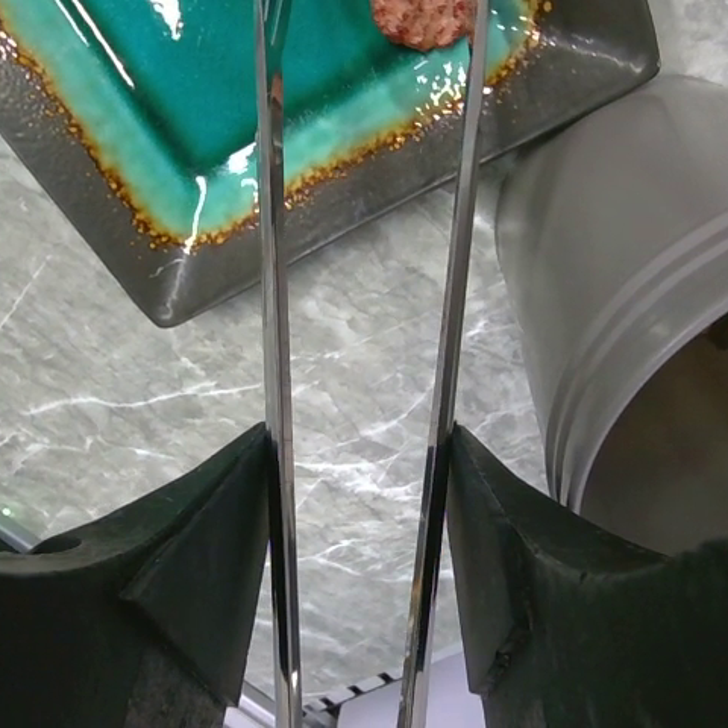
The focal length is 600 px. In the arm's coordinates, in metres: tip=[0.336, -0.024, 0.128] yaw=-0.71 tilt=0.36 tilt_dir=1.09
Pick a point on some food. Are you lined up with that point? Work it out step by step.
Food: at (417, 23)
Going straight down, the gripper lands at: (395, 265)
Error right in the picture: about 0.009 m
Error up in the picture: about 0.089 m
Picture right, in the arm's axes = (cos(yaw), sin(yaw)) = (cos(-0.71), sin(-0.71)) = (0.758, -0.652)
Picture up, in the arm's axes = (-sin(yaw), cos(yaw)) = (0.652, 0.758)
Move = error right * picture right + error up * picture up = 0.009 * (0.758, -0.652) + 0.089 * (0.652, 0.758) = (0.065, 0.062) m
Goal = tip + move = (0.336, -0.024) + (0.065, 0.062) = (0.401, 0.038) m
Length of the move = sqrt(0.065^2 + 0.062^2) = 0.090 m
Lined up (within 0.02 m)? 0.090 >= 0.02, so no
